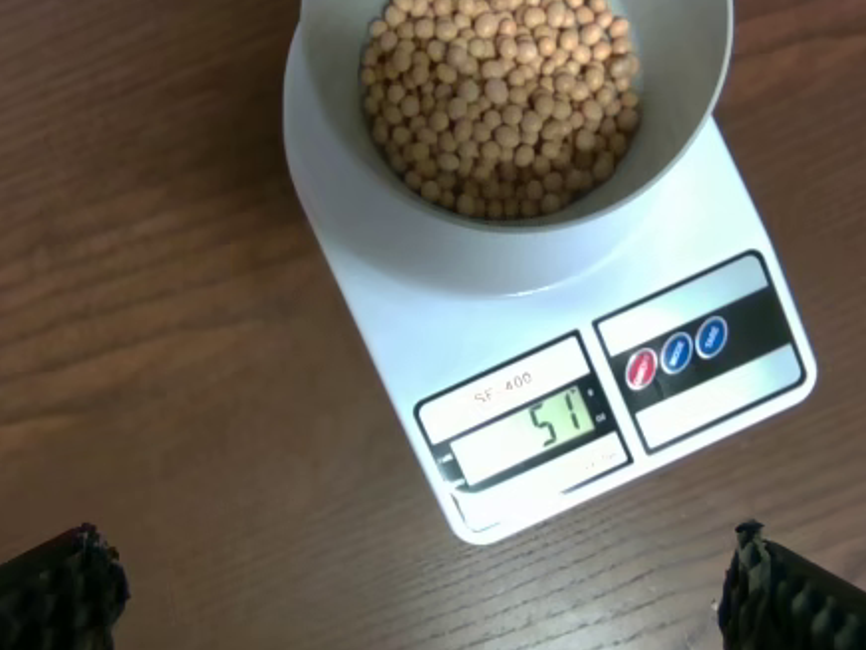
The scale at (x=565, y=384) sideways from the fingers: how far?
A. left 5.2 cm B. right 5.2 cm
B

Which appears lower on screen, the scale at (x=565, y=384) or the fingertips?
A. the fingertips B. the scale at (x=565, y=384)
A

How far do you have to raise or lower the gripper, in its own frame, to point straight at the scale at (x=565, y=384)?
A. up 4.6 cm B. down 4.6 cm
B

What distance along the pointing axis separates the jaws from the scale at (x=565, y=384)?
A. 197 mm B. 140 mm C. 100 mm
B

